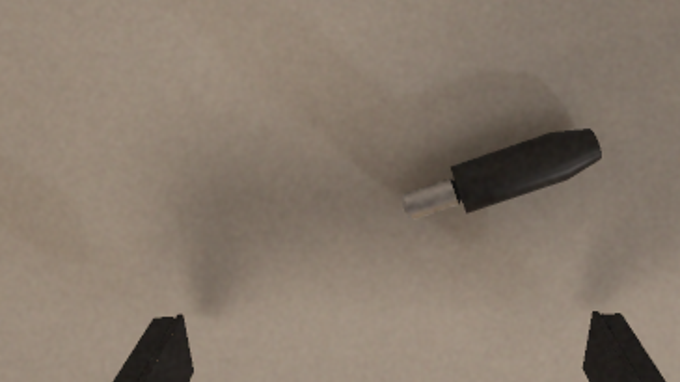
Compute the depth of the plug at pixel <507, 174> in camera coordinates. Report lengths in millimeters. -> 93 mm
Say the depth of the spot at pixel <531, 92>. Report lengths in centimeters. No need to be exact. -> 10 cm
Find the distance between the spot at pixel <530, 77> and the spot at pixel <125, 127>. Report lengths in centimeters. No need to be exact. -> 8 cm
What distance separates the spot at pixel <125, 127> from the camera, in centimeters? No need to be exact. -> 10 cm
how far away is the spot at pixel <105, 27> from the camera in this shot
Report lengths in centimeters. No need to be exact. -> 10 cm
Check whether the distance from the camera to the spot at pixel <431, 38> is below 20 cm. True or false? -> true
